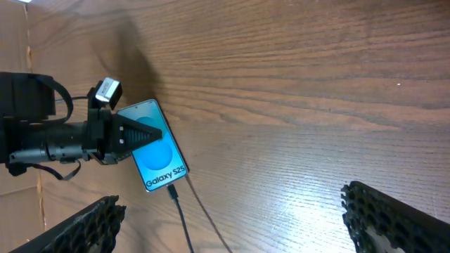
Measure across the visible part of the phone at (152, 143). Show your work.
Actual size ≈ 6.7 cm
Edge pixels: (132, 151), (172, 136)
Size in pixels = sqrt((172 - 132)^2 + (151 - 136)^2) = 43 px
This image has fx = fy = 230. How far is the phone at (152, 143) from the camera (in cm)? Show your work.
Distance = focal length * actual size / size in pixels = 230 * 6.7 / 43 = 35.8 cm
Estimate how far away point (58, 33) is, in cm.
60.8
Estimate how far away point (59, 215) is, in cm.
70.6
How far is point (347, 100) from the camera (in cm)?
23.9
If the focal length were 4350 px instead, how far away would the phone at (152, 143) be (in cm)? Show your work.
Distance = focal length * actual size / size in pixels = 4350 * 6.7 / 43 = 677.8 cm
